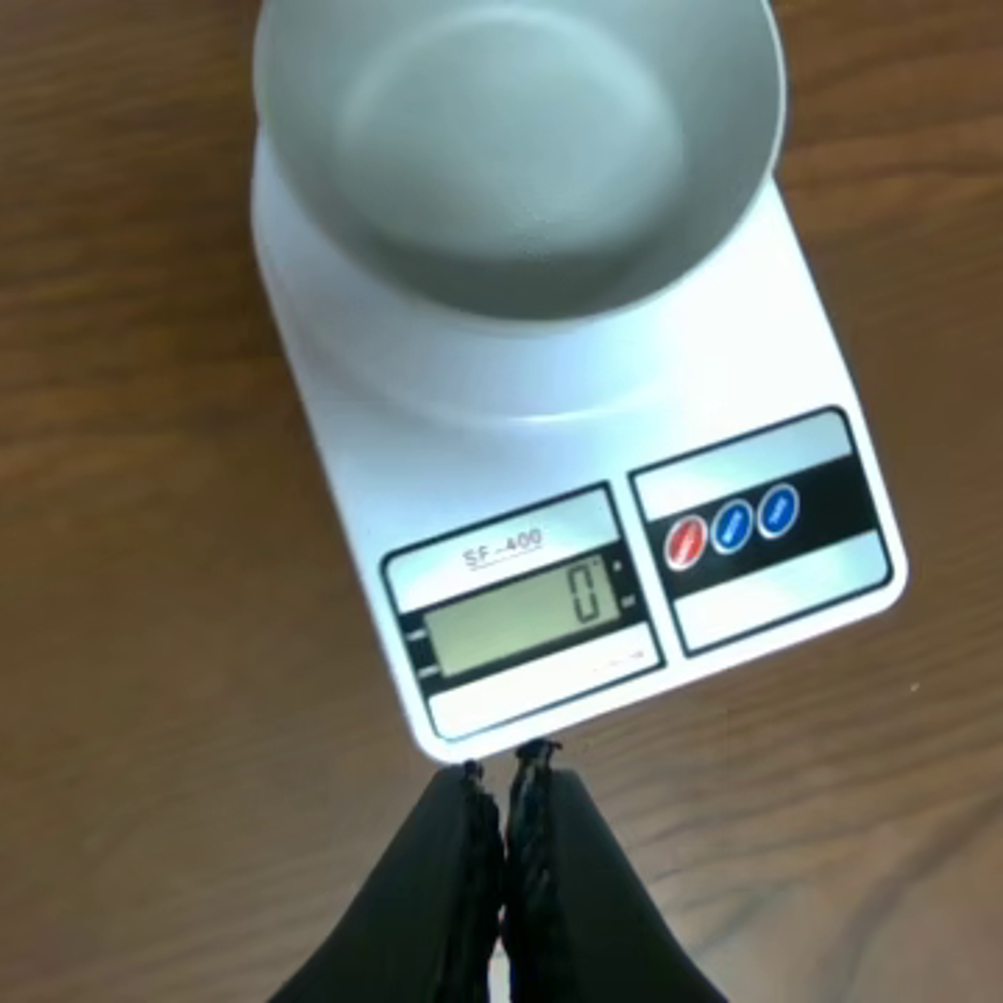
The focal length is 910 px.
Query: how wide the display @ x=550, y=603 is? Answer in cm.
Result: 1.9 centimeters
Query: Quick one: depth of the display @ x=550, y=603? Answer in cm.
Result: 25.2 centimeters
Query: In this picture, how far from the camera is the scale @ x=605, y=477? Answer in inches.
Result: 10.0 inches
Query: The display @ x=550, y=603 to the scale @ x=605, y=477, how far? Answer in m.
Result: 0.038 meters
